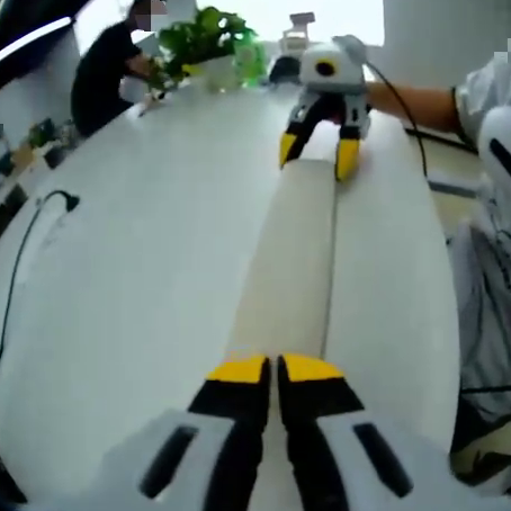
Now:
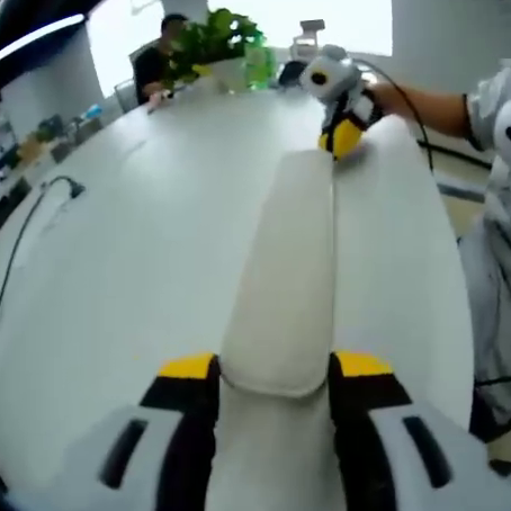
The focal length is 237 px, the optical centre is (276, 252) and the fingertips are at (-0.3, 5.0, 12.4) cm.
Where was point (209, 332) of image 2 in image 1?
[212, 345]
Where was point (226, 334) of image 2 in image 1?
[228, 346]
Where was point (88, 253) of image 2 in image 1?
[90, 269]
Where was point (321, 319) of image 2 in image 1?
[316, 329]
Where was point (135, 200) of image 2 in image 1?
[132, 213]
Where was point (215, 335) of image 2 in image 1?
[217, 348]
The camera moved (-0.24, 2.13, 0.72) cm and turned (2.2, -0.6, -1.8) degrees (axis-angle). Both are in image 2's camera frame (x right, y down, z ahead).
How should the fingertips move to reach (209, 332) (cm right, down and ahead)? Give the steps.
Match in image 1: (212, 345)
Lens distortion: too large to triangulate
Depth ≈ 14.9 cm
Right of the camera ≈ -4.5 cm
Down from the camera ≈ 5.4 cm
Offset = (right, down, depth) - fingertips = (-4.5, 5.4, 14.9) - (-0.3, 5.0, 12.4) = (-4.2, 0.4, 2.5) cm
Would the fingertips close on that exact spot? no
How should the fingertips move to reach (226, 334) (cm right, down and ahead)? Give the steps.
Match in image 1: (228, 346)
Lens distortion: too large to triangulate
Depth ≈ 13.1 cm
Right of the camera ≈ -2.9 cm
Down from the camera ≈ 4.9 cm
Offset = (right, down, depth) - fingertips = (-2.9, 4.9, 13.1) - (-0.3, 5.0, 12.4) = (-2.6, -0.1, 0.7) cm
Would the fingertips close on that exact spot? maybe
